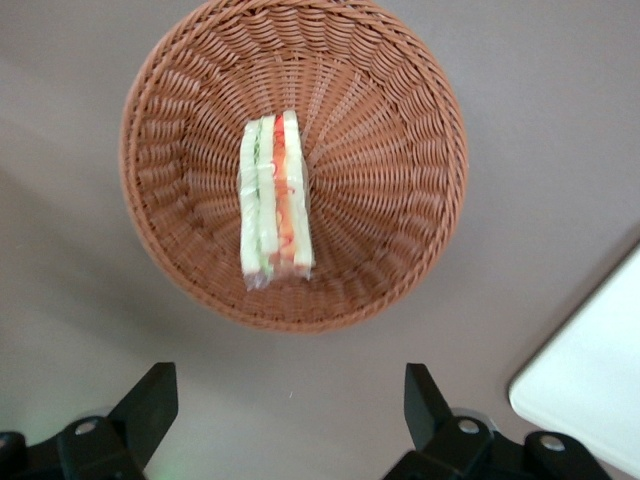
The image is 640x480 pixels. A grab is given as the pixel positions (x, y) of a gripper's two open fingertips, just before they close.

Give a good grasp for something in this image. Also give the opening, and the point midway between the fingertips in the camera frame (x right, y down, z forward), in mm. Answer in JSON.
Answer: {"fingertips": [[228, 238], [326, 215]], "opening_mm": 76, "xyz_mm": [-35, -14, 291]}

